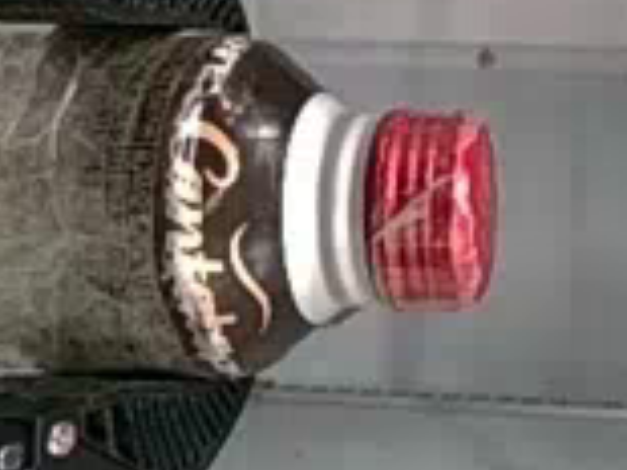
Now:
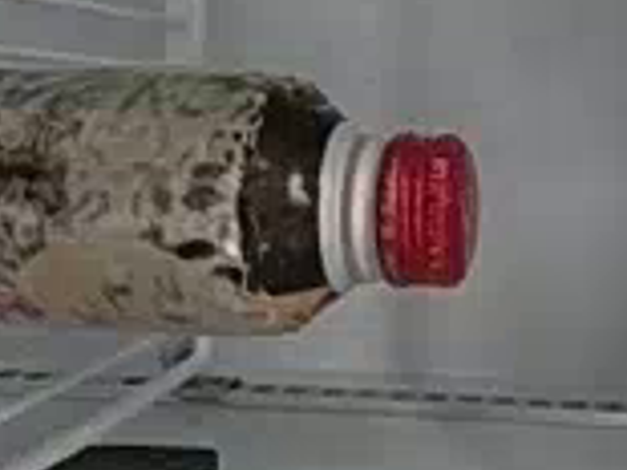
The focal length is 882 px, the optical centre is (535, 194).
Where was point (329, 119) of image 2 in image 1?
moved
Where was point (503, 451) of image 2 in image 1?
[479, 430]
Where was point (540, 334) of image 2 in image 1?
[508, 349]
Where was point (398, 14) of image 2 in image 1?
[403, 104]
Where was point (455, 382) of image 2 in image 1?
[442, 386]
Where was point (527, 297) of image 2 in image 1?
[499, 320]
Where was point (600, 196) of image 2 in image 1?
[554, 243]
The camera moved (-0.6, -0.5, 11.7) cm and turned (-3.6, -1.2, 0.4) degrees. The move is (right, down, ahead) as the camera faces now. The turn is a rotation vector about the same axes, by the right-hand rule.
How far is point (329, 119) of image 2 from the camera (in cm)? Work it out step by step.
Same point in image 1: it moved, so can't triangulate
Depth ≈ 21.2 cm
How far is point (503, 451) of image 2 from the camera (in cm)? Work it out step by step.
Same point in image 1: (479, 430)
Lens distortion: small
Corrected for the turn = (479, 430) rotated by (3.6, 1.2, -0.4) degrees = (500, 372)
Disparity in y = 372 − 451 = -79 px
Pixels from centre = 372 − 194 = 178 px
Depth = (focal length × move down − pixels from centre × move ahead) ÷ disparity = (882 × (-0.5) − 178 × 11.7) ÷ (-79) = (-441 − 2082.6) ÷ (-79) = -2523.6 ÷ (-79) = 31.9 cm
